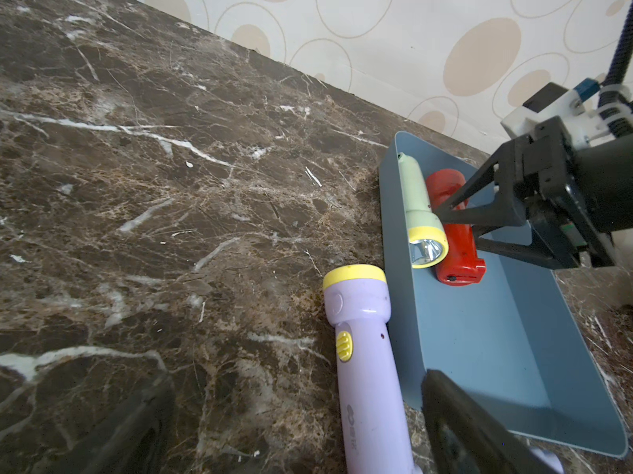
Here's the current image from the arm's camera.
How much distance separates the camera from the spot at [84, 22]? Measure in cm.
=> approx. 24.6 centimetres
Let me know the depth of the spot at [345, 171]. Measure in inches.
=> approx. 11.9 inches
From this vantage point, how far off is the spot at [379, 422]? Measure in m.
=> approx. 0.147 metres
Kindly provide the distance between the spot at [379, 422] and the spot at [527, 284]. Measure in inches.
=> approx. 10.0 inches
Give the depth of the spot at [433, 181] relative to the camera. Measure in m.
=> approx. 0.313 metres
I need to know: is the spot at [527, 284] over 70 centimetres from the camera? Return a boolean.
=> false
